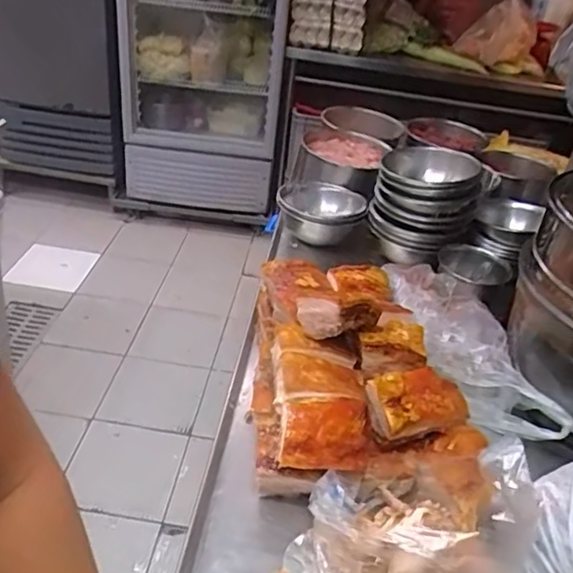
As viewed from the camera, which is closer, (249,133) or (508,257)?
(508,257)

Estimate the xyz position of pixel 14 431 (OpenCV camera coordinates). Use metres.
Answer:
(-0.153, 0.082, 0.340)

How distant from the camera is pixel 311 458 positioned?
60.4cm

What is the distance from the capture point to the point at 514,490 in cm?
52.3

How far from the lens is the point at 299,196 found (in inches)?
47.06

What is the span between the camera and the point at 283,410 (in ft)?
2.14

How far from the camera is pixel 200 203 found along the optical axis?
279.7 cm

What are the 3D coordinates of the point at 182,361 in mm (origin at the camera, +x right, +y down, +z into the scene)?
(-363, 263, 2119)

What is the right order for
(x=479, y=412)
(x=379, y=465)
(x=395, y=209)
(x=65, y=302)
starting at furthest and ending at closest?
1. (x=65, y=302)
2. (x=395, y=209)
3. (x=479, y=412)
4. (x=379, y=465)

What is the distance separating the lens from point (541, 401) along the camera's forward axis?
760 millimetres

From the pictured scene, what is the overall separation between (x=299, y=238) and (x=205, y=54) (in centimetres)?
187.5

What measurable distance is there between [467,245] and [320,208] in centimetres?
28.4

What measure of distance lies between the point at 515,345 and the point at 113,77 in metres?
2.26

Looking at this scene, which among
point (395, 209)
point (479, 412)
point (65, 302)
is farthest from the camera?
point (65, 302)

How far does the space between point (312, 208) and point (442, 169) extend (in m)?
0.26

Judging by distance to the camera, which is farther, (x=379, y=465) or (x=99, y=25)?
(x=99, y=25)

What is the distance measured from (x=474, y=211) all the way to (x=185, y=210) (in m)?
1.98

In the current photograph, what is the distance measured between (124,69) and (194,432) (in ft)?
5.32

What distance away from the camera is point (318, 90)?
266.6 cm

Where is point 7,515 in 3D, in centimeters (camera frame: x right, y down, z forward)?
(-15.5, 12.7, 33.5)

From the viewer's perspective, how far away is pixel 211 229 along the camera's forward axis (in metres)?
2.85

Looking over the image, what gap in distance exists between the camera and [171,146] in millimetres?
2798
